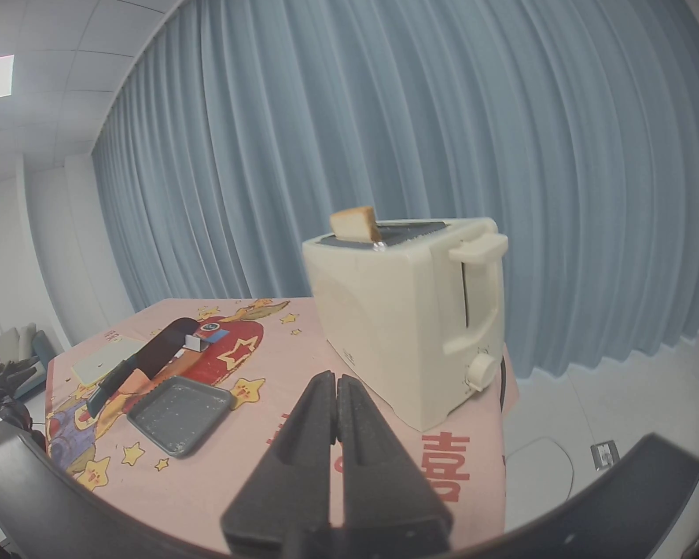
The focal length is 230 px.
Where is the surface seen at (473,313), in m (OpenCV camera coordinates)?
(0.103, 0.030, 0.178)

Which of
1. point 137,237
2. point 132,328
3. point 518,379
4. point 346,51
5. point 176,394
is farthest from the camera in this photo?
point 137,237

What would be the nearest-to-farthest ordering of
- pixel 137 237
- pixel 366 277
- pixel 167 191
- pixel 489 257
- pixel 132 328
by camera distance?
1. pixel 489 257
2. pixel 366 277
3. pixel 132 328
4. pixel 167 191
5. pixel 137 237

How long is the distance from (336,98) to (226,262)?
3.698ft

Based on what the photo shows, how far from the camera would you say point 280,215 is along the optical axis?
110.3 cm

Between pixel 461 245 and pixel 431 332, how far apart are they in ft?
0.215

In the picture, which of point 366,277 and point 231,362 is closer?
point 366,277

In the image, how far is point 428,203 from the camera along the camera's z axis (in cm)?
79.8

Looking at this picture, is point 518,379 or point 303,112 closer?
point 303,112

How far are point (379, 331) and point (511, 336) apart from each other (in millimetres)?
1061

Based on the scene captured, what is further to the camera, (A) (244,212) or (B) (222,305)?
(A) (244,212)

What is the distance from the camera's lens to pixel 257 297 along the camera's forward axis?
1.311 m

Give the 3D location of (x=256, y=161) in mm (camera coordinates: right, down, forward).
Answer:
(-469, -591, 1004)

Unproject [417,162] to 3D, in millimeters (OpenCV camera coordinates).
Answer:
(251, -421, 752)

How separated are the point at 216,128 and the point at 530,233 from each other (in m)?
1.586

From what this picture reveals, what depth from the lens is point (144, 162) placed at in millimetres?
1369

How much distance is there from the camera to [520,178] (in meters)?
0.658

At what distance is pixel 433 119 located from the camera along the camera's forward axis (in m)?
0.690

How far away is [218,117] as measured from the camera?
0.959 meters

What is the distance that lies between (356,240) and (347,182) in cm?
75.1

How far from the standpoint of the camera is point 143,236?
1.757m

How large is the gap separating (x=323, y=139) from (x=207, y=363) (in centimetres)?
89.4

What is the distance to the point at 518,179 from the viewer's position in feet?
2.184
